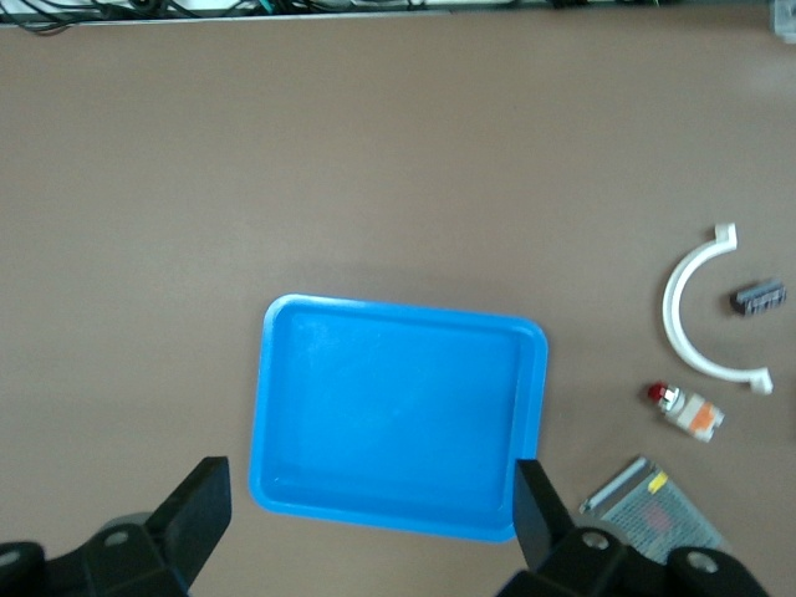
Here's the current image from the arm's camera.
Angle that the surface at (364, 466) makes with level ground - 0 degrees
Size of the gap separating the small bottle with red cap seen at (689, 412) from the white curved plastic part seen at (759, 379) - 2.6 cm
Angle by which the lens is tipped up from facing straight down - 3 degrees
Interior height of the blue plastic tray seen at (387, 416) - 2.6 cm
